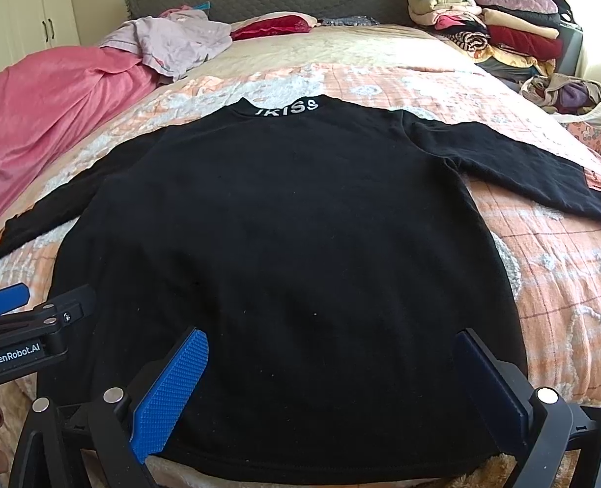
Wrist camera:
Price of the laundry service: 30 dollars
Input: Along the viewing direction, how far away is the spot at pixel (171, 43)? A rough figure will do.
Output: 0.86 m.
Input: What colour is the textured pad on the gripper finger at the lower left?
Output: The pad is blue.
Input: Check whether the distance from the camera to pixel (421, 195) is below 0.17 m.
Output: No.
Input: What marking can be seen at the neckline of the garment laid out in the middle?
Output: There is pale lettering printed on the collar.
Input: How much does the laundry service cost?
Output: The laundry service costs 30 dollars.
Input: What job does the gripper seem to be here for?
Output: Probably folding a garment.
